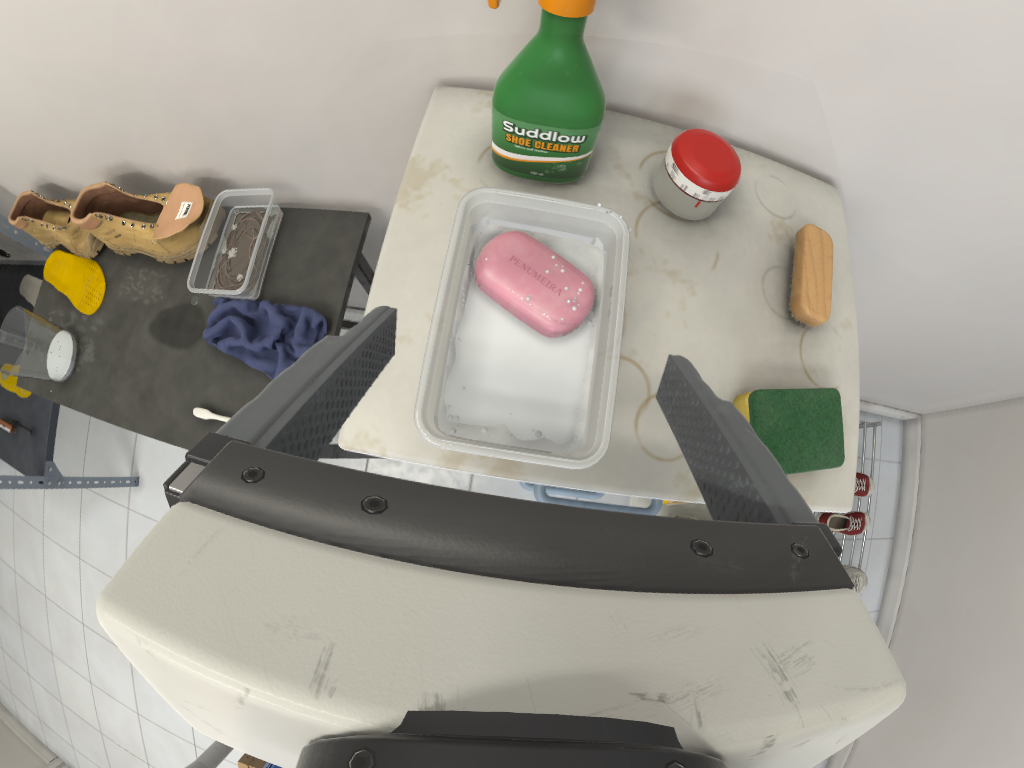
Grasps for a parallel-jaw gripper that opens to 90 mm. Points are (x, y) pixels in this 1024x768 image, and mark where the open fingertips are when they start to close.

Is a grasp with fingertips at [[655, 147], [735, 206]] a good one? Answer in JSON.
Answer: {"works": true}

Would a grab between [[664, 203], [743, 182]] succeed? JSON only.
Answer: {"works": true}

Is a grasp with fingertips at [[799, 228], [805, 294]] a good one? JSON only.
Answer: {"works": false, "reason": "finger_hits_object"}

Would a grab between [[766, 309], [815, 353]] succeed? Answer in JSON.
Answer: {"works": false, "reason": "slips"}

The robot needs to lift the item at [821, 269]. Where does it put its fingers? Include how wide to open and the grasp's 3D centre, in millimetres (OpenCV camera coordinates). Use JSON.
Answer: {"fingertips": [[772, 292], [819, 337]], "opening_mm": 62, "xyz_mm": [247, -60, 330]}

